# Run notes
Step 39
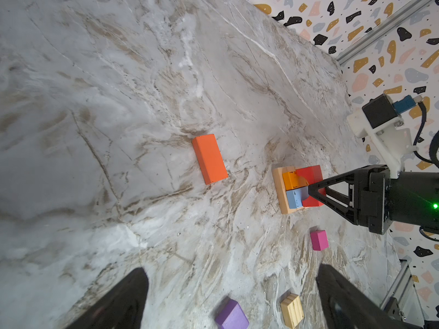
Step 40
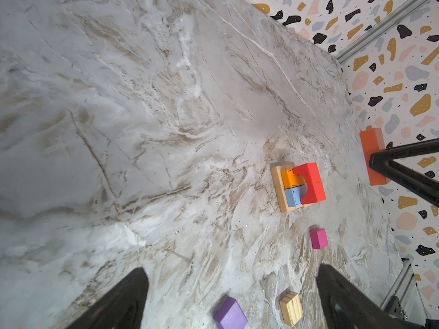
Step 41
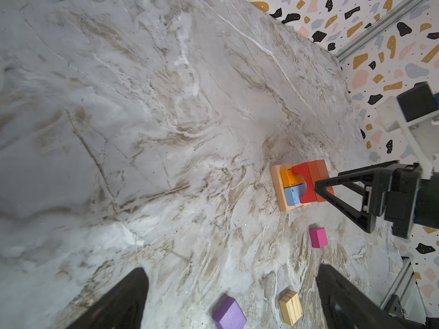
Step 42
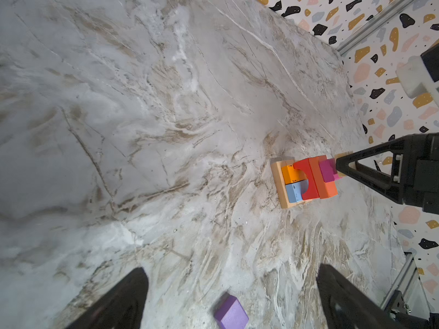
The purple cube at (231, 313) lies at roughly 20.5cm from the camera.
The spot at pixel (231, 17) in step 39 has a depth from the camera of 38.1cm.
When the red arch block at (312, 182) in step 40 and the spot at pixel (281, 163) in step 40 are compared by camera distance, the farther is the spot at pixel (281, 163) in step 40.
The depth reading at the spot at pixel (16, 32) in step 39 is 19.1cm.
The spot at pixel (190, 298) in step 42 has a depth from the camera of 20.2cm.
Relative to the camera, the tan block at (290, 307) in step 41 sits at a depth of 25.4cm.
